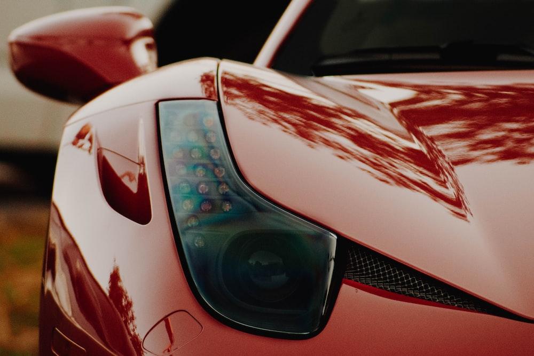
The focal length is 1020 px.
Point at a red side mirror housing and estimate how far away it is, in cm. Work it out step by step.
Location: (82, 51)
Edges: (10, 63), (154, 40)
Apparent size = √((154 − 10)² + (63 − 40)²) = 146 px
Real size ≈ 23.0 cm
Distance = focal length × real size ÷ apparent size = 1020 × 23.0 ÷ 146 = 160.7 cm
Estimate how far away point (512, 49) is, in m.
1.573
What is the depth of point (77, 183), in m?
1.134
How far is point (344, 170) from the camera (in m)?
1.070
